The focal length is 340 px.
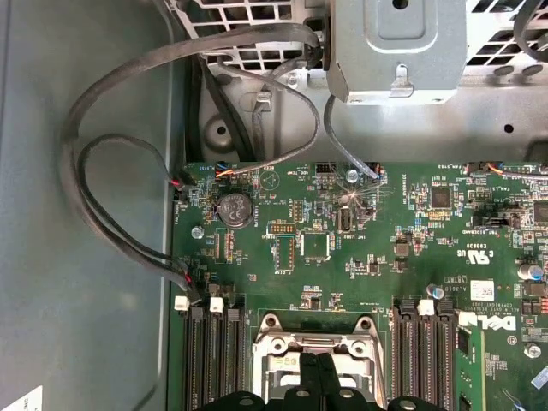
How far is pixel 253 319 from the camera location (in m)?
0.201

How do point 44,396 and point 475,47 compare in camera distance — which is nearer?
point 44,396

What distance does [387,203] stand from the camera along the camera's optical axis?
0.659ft

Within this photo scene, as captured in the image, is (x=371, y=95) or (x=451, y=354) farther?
(x=451, y=354)

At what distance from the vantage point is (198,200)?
0.682 ft

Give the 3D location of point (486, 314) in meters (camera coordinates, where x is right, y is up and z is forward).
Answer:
(0.124, -0.061, 0.196)

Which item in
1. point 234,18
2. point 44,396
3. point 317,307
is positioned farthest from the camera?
point 317,307

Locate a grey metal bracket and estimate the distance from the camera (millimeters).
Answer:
[399,51], 125 millimeters

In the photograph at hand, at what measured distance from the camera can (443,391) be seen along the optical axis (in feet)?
0.622

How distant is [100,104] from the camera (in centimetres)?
13.8

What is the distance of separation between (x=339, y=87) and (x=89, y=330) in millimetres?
140

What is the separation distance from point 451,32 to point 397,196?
0.315 feet

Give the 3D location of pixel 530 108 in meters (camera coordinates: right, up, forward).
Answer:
(0.165, 0.066, 0.215)

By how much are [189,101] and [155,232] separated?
0.096 metres

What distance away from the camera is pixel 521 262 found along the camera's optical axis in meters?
0.195

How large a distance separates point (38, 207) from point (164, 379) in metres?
0.140

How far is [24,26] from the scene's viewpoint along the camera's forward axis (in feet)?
0.333

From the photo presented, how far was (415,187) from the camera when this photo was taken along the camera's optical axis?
0.201 meters
